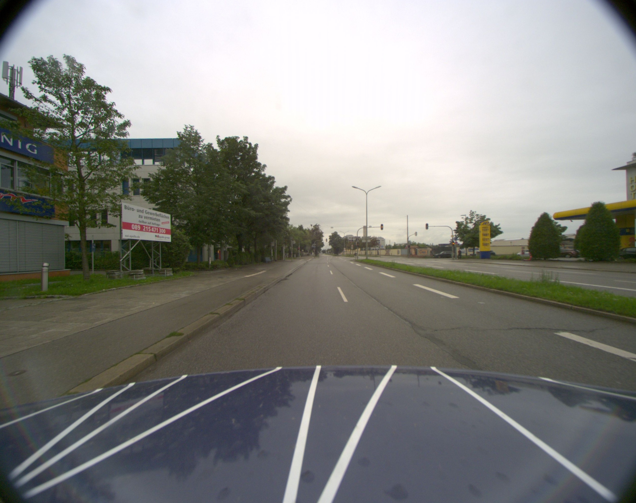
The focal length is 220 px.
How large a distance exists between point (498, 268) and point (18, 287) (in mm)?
31697

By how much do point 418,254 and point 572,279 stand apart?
44.8m

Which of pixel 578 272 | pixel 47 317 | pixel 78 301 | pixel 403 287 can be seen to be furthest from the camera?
pixel 578 272

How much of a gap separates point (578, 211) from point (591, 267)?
9566 millimetres

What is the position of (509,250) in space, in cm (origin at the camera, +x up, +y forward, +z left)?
(76, 5395, -4585)

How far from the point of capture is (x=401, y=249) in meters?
67.4

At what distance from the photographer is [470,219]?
3898cm

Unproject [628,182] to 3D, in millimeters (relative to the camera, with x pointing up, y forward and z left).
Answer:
(11920, 37232, -51459)

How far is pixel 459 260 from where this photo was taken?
36.9m

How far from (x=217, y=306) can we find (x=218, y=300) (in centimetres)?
96

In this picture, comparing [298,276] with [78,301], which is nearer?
[78,301]

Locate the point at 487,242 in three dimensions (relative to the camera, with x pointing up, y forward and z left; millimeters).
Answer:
(1757, 34506, -25969)

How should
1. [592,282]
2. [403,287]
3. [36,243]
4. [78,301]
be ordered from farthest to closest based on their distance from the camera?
[36,243], [592,282], [403,287], [78,301]

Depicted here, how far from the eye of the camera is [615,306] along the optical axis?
5.26 meters

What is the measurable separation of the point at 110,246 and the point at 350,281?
32.8m

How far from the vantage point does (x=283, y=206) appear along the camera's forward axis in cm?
2501

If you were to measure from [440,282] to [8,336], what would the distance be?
43.5ft

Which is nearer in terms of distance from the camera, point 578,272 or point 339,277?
point 339,277

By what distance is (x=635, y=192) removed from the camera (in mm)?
36344

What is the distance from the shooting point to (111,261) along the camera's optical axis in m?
19.5

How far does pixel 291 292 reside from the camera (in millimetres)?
9467

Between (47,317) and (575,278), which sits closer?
(47,317)

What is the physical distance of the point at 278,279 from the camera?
13685 millimetres
